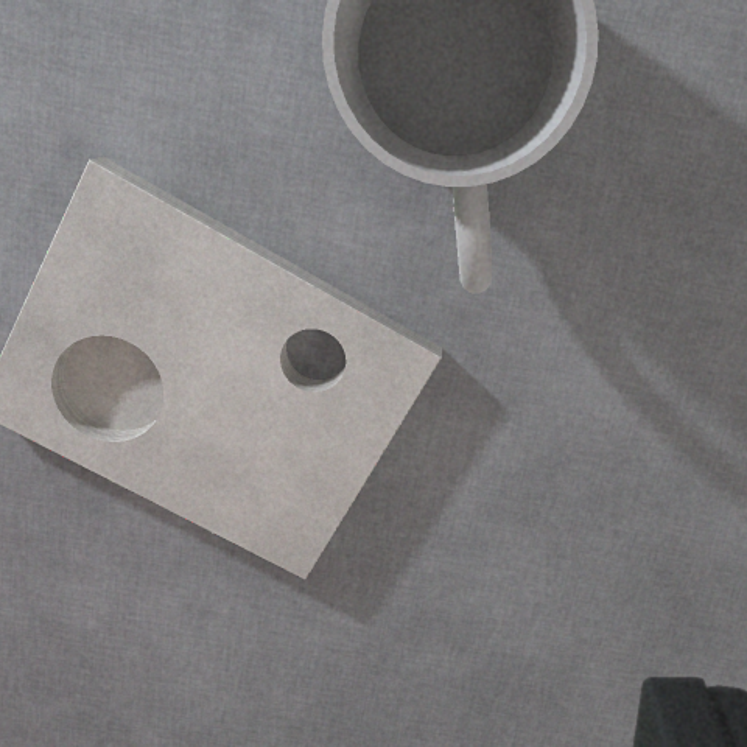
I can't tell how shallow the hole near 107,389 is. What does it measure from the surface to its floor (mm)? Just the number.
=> 12
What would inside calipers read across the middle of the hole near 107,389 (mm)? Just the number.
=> 41
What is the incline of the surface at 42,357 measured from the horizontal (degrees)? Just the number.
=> 0
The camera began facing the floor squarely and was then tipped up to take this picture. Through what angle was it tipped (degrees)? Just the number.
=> 18
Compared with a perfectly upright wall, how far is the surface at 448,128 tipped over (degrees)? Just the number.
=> 90
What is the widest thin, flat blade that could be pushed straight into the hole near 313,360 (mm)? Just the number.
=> 24
